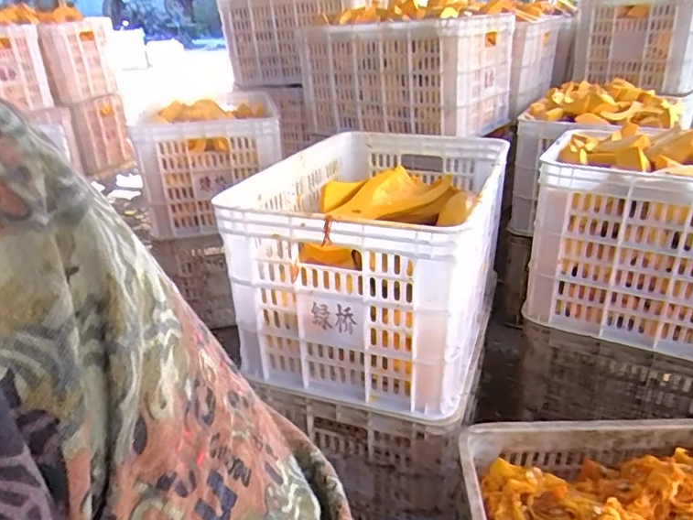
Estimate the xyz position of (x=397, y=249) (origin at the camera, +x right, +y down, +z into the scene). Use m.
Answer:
(0.063, -0.013, 0.623)

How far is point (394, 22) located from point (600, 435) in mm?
949

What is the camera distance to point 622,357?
2.750 ft

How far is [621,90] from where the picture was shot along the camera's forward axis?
4.062 ft

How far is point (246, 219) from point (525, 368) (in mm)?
601

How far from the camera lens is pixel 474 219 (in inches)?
23.91

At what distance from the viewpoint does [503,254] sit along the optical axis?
4.465ft

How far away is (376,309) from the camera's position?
0.678 m

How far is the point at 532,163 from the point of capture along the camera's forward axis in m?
1.214

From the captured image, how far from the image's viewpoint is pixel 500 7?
1229mm

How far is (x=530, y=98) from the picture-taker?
142.5 cm

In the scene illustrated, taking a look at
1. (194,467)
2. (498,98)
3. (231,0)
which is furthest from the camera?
(231,0)

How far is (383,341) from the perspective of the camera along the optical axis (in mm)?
703

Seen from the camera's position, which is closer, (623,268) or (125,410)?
(125,410)

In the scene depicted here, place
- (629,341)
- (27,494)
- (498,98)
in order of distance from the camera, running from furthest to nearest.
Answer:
(498,98) > (629,341) > (27,494)

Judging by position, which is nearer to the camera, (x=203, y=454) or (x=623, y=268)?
(x=203, y=454)

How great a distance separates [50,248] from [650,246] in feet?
2.625

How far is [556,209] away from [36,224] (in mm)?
792

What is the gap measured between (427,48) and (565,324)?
688mm

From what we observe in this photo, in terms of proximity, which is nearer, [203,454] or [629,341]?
[203,454]

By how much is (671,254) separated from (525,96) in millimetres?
833

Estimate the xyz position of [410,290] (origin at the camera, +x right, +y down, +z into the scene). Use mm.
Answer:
(82, 39, 647)

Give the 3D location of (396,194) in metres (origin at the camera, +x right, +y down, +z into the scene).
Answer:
(0.097, -0.125, 0.978)
